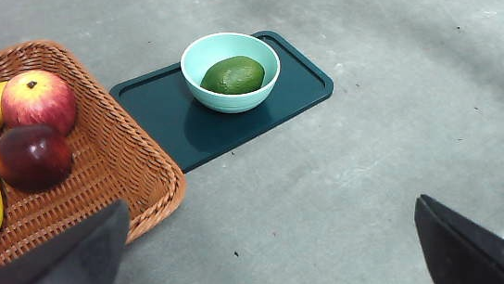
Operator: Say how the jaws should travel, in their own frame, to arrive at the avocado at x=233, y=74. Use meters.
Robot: left: 0.049 m, then down: 0.068 m, then forward: 0.383 m
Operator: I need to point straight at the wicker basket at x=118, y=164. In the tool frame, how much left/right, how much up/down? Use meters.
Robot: left: 0.162 m, then down: 0.136 m
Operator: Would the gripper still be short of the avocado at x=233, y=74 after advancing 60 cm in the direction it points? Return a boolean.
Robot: false
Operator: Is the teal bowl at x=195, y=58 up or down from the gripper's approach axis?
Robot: down
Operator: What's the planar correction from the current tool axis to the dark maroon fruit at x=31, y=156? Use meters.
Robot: left: 0.221 m, then down: 0.105 m
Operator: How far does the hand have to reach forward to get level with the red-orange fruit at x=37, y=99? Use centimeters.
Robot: 28.9 cm
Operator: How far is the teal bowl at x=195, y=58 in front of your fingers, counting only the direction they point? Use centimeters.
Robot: 41.3 cm
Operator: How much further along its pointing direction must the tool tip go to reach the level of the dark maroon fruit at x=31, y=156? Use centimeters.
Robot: 24.0 cm
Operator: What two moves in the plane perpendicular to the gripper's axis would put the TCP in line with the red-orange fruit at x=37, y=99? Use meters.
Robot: left: 0.234 m, then down: 0.067 m
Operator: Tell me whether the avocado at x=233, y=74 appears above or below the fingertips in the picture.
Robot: above
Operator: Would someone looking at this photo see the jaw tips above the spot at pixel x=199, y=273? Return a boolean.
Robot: true
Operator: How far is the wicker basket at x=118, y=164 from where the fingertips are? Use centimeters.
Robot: 35.2 cm
